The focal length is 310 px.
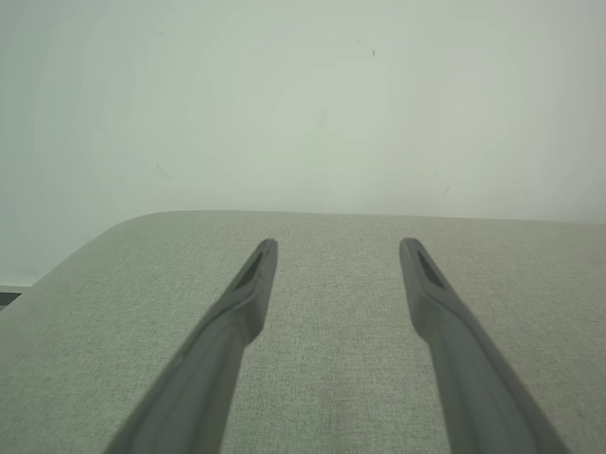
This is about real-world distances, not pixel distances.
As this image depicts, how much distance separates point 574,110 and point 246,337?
2.522 feet

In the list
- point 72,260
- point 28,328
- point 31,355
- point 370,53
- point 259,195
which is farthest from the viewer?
point 259,195

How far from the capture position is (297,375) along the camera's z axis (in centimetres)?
22.3

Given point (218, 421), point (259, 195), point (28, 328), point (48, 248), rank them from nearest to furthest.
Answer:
1. point (218, 421)
2. point (28, 328)
3. point (259, 195)
4. point (48, 248)

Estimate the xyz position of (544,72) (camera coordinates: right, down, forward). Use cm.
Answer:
(45.4, -29.4, 52.7)

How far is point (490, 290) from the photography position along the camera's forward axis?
11.49 inches

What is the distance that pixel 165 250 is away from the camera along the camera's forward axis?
0.388 meters

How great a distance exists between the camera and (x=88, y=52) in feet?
1.852

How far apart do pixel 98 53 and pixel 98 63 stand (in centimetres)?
1.6

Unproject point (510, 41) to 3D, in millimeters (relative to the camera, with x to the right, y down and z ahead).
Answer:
(373, -338, 513)

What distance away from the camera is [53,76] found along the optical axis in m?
0.583

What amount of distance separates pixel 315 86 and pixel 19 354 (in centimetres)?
54.1

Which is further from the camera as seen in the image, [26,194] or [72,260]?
[26,194]

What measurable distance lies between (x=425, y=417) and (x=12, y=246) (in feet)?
3.028

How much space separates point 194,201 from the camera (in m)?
0.666

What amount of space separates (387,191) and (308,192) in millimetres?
165

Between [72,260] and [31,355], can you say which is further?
[72,260]

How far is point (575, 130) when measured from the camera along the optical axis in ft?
1.837

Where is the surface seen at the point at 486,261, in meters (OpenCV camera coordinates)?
(0.219, 0.041, 0.341)

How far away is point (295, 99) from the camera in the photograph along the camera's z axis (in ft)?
1.894

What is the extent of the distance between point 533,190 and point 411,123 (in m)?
0.318

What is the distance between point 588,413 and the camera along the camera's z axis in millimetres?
182

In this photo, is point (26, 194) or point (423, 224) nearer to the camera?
point (423, 224)
